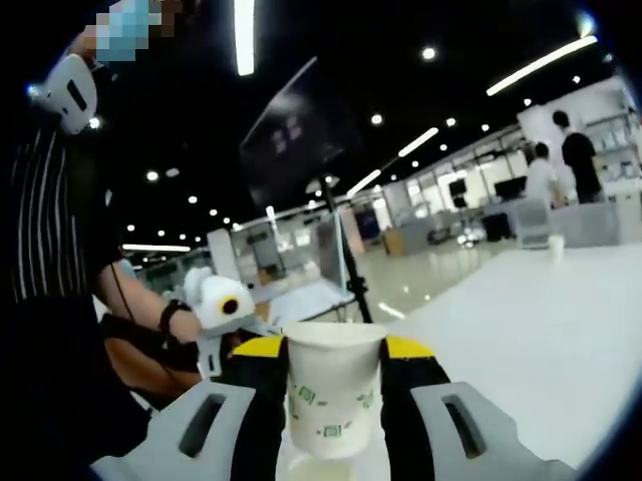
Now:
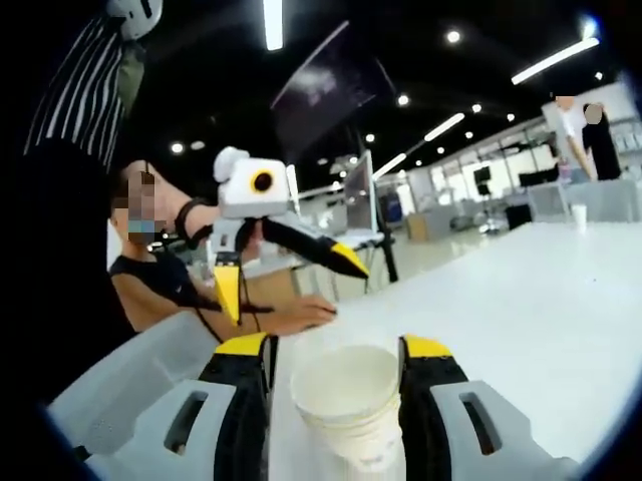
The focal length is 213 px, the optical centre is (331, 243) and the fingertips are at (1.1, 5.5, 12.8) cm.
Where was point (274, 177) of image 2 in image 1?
[239, 300]
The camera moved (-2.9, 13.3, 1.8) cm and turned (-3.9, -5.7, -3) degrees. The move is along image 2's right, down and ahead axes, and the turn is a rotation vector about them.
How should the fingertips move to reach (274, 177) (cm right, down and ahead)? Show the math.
In image 1: (239, 300)
Lens distortion: too large to triangulate
Depth: about 21.6 cm
Right of the camera: about -6.2 cm
Down from the camera: about -7.1 cm
Offset = (right, down, depth) - fingertips = (-6.2, -7.1, 21.6) - (1.1, 5.5, 12.8) = (-7.3, -12.6, 8.8) cm
Between the fingers? no
